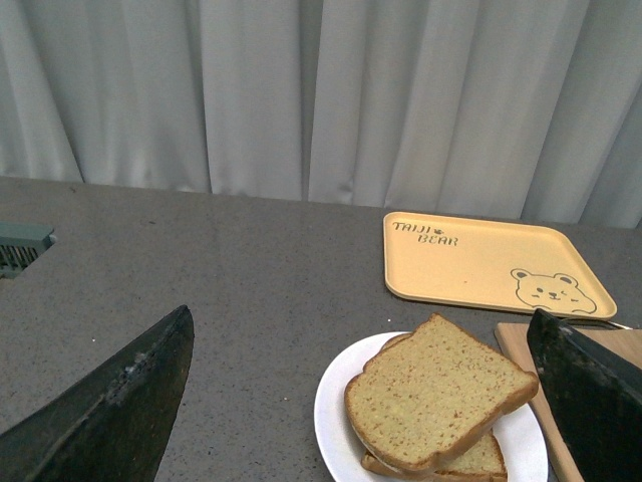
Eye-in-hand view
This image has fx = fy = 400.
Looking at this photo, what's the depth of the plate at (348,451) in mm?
It's 334 millimeters away.
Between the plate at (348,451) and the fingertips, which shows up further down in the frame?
In the frame, the plate at (348,451) appears further down.
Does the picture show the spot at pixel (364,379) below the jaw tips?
Yes.
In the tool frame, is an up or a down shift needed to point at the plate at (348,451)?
You'd move down.
